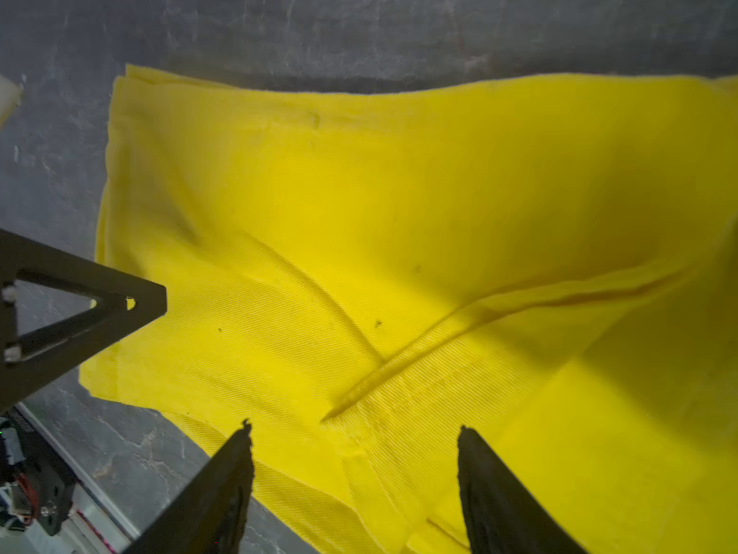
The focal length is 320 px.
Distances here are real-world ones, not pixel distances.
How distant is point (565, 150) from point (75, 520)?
0.496m

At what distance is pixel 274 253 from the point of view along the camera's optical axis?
0.182m

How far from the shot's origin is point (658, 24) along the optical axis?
132 mm

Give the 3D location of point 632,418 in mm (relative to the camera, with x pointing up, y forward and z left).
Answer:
(-55, 139, -109)

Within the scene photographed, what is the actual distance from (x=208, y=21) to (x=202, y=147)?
9.1 centimetres

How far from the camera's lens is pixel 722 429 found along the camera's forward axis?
130 mm

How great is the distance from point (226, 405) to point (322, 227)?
0.137 meters

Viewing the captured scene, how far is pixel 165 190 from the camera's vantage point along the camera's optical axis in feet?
0.655

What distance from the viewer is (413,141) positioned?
5.82 inches

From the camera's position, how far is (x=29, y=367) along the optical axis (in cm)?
11.7

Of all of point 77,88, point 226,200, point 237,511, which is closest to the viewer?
point 237,511

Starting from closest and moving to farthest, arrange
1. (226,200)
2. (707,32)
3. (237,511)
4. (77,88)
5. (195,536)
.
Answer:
(195,536) < (237,511) < (707,32) < (226,200) < (77,88)

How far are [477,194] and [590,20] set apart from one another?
8.5cm

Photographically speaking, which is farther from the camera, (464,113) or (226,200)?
(226,200)

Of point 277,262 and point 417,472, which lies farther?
point 277,262

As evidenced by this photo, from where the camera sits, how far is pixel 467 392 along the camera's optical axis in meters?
0.151

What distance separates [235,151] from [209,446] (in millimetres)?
190

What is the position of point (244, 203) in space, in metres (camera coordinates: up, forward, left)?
(0.041, 0.180, 0.073)

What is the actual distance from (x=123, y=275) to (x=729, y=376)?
0.263 metres

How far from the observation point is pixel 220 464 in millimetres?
76

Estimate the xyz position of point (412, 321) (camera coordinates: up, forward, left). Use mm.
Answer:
(-21, 165, -22)

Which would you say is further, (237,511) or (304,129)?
(304,129)

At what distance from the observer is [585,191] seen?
130 mm
